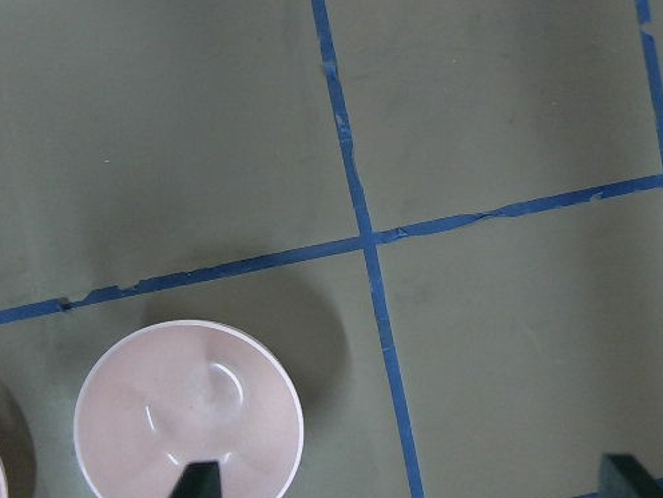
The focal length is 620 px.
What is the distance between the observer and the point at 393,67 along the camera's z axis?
450mm

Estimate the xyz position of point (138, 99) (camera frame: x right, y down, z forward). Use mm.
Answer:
(-140, -108, 456)

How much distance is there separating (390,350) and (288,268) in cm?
10.0

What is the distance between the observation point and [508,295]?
46.5 centimetres

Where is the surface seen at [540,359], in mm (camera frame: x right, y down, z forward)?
(161, 85, 470)

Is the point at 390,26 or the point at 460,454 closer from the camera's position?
the point at 390,26

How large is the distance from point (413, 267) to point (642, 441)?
0.752 feet

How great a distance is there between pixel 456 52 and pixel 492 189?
0.341ft

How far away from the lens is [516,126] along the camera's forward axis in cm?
45.3

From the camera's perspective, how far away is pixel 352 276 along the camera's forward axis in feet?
1.53

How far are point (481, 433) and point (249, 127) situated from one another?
0.29 m

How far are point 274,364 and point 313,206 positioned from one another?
118 mm

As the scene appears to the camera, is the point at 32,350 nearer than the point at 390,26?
No

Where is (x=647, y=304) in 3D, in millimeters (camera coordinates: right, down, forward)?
(244, 43, 465)

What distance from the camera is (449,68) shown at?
1.476ft

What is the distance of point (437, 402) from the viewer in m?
0.47

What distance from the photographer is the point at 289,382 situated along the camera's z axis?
430 mm

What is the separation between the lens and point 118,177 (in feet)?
1.51

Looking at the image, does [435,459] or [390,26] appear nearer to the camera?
[390,26]

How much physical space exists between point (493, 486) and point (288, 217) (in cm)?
26.5

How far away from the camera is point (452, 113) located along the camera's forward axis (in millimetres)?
453
